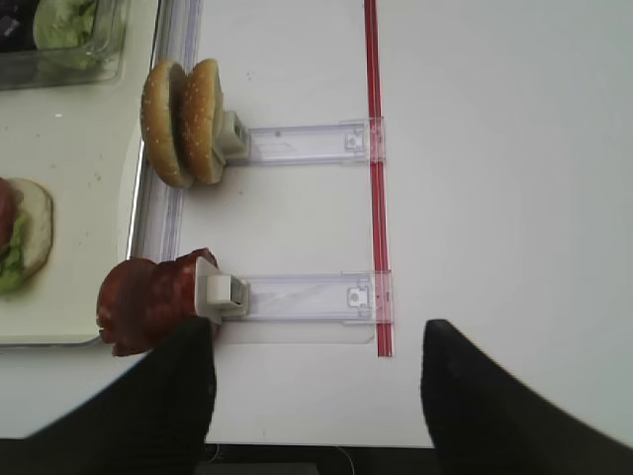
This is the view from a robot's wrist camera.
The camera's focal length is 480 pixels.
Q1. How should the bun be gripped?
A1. Gently, without squashing it

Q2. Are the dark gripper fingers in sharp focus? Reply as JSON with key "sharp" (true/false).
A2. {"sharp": false}

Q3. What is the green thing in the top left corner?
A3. It is lettuce in a container.

Q4. How far off is the meat patties at pixel (149, 302) from whoever took this picture?
A4. 31.0 centimeters

Q5. From the viewpoint of this shot, is the point at (406, 402) under 10 centimeters away?
A5. no

Q6. What depth would a depth sensor at the camera report for the counter at pixel (495, 178)?
A6. 37.2 centimeters

